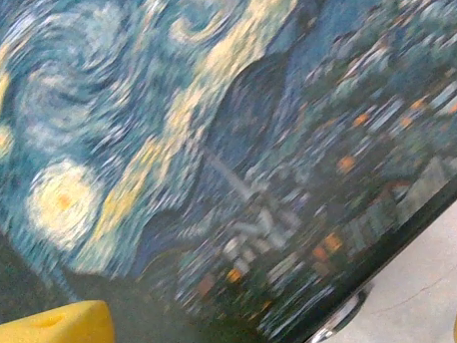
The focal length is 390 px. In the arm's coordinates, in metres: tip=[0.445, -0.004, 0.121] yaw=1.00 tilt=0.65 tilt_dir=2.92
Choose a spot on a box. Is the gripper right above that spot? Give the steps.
Box: pixel (212, 131)
Going straight down, the gripper lands at: (301, 302)
Offset right in the picture ≈ -0.028 m
Offset up in the picture ≈ 0.053 m
Picture right, in the arm's axes = (cos(yaw), sin(yaw)) = (cos(1.00), sin(1.00)) = (0.540, 0.841)
Picture up, in the arm's axes = (-sin(yaw), cos(yaw)) = (-0.841, 0.540)
Move = offset right × picture right + offset up × picture up = -0.028 × (0.540, 0.841) + 0.053 × (-0.841, 0.540) = (-0.060, 0.005) m
Goal = tip + move = (0.445, -0.004) + (-0.060, 0.005) = (0.385, 0.001) m
Distance to move = √((-0.060)² + 0.005²) = 0.060 m
Lined up (within 0.02 m)? 0.060 ≥ 0.02, so no
